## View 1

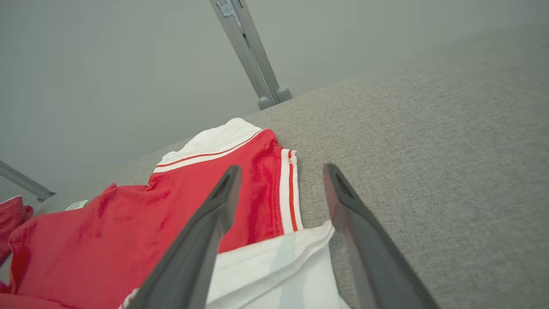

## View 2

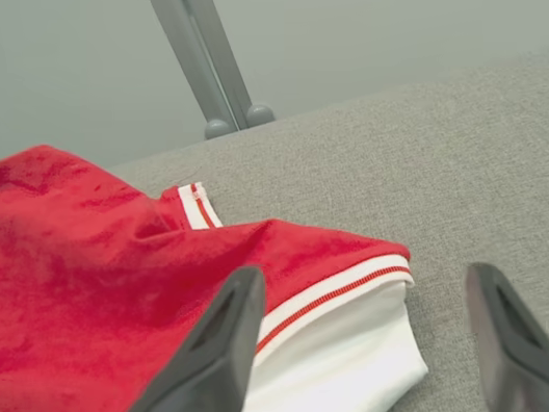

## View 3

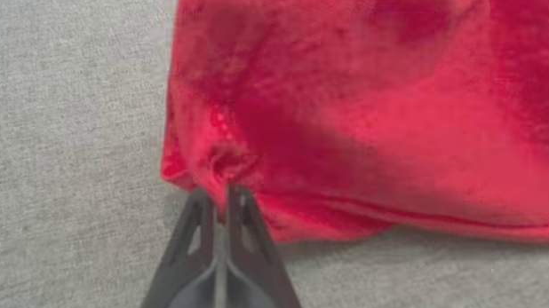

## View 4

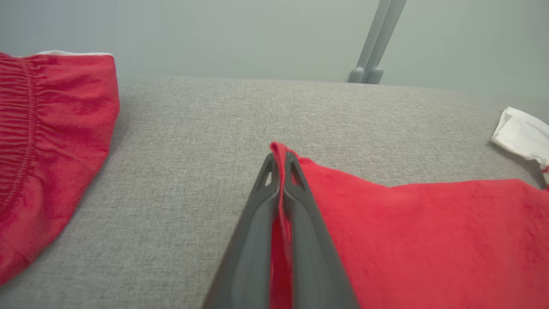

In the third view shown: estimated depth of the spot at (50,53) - 17.7 centimeters
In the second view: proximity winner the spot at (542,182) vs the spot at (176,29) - The spot at (542,182)
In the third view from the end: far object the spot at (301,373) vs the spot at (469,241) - The spot at (469,241)
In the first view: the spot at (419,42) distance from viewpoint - 54.3 centimeters
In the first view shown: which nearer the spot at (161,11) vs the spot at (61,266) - The spot at (61,266)
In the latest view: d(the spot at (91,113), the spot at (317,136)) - 16.6 centimeters
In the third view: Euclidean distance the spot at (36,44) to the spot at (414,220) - 16.7 centimeters
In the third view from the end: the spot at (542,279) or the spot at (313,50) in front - The spot at (542,279)
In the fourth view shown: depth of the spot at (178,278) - 10.3 centimeters
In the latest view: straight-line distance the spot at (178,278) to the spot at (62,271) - 6.1 centimeters
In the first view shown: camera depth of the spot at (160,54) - 52.3 centimeters
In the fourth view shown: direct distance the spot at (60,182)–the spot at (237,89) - 16.3 centimeters
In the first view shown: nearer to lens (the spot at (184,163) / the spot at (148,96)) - The spot at (184,163)
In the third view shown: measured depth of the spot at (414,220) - 13.5 centimeters
